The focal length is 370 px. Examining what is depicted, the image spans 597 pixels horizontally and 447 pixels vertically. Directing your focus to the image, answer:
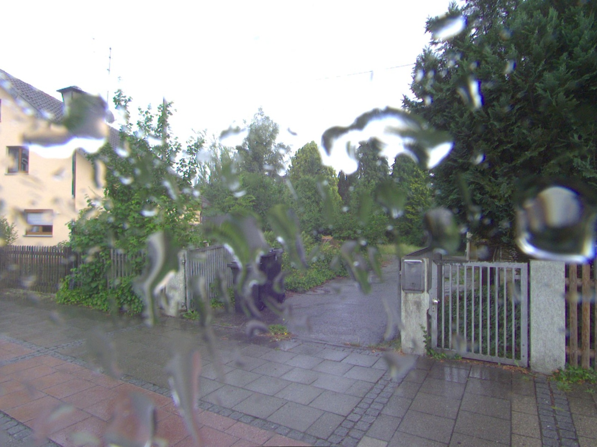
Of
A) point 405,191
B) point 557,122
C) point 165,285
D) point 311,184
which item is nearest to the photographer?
point 557,122

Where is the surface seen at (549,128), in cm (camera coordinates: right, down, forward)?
(250, -92, 371)

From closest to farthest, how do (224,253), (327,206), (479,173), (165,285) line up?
(479,173) → (165,285) → (224,253) → (327,206)

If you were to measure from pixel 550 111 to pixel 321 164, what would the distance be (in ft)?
96.5

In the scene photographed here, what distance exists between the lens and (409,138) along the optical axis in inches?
218

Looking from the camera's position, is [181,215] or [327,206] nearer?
[181,215]

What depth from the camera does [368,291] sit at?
801cm

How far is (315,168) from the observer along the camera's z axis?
31.3 meters

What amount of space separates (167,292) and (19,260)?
16.5 ft

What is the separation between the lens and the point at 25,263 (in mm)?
8428

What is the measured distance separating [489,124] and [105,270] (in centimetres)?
661

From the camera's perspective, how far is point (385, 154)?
133 feet

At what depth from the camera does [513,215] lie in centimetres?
413

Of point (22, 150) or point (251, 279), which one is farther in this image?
point (22, 150)

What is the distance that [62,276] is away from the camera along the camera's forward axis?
7816 mm

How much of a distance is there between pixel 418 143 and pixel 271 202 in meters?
9.22

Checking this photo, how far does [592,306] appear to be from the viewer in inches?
166

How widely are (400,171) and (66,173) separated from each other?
32.6 m

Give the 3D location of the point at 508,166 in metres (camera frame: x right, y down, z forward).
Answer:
(2.18, -0.57, 3.85)

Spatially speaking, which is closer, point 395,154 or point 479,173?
point 479,173

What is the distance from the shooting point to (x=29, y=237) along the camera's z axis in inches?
613

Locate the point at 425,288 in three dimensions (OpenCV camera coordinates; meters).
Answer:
(1.41, 0.69, 4.08)

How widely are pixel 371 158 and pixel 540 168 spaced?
122 ft
